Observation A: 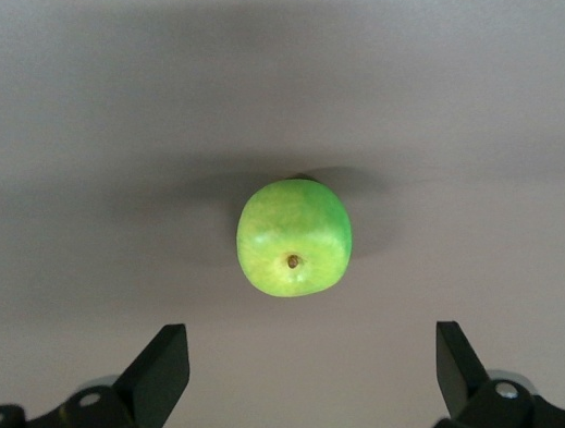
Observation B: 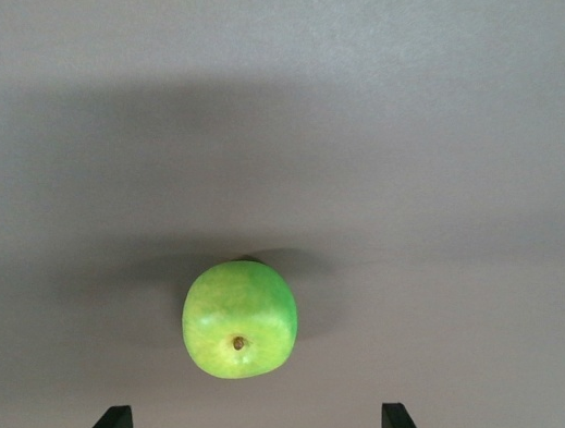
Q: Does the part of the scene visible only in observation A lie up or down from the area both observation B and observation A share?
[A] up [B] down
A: [B]
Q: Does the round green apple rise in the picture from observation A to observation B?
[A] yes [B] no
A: [B]
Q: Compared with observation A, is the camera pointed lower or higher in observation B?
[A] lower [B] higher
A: [B]
